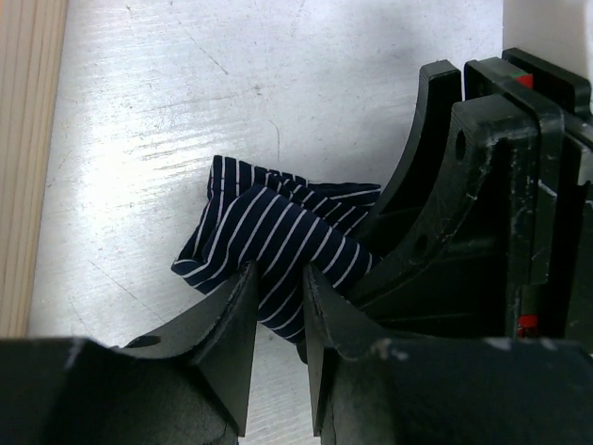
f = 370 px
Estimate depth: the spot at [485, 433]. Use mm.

28 mm from the camera.

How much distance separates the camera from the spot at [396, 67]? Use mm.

Around 192 mm.

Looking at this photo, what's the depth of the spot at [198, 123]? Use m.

It's about 0.17 m away.

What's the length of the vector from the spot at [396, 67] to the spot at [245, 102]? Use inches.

3 in or so.

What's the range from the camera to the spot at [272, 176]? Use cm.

It's 17 cm away.

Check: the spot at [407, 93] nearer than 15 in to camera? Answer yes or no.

yes

